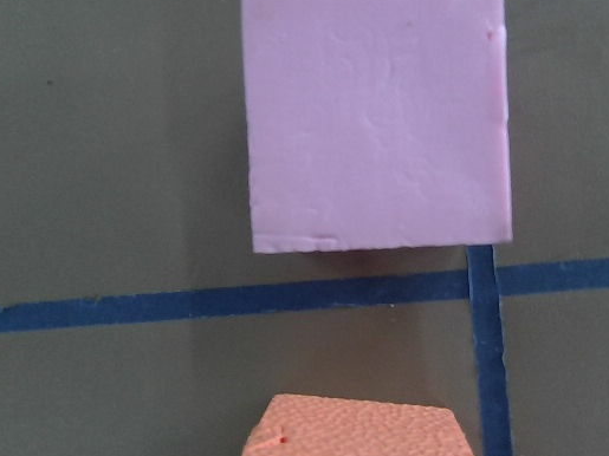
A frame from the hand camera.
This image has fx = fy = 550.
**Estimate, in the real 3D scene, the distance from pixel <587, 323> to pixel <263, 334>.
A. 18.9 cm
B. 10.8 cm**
B. 10.8 cm

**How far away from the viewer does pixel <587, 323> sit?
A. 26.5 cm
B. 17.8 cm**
B. 17.8 cm

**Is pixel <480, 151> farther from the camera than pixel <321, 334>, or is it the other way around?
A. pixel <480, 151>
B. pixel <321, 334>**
B. pixel <321, 334>

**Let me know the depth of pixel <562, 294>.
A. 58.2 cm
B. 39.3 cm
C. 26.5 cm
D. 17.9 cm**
D. 17.9 cm

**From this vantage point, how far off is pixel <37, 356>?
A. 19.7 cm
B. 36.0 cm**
A. 19.7 cm

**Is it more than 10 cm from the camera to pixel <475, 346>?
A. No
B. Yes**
B. Yes

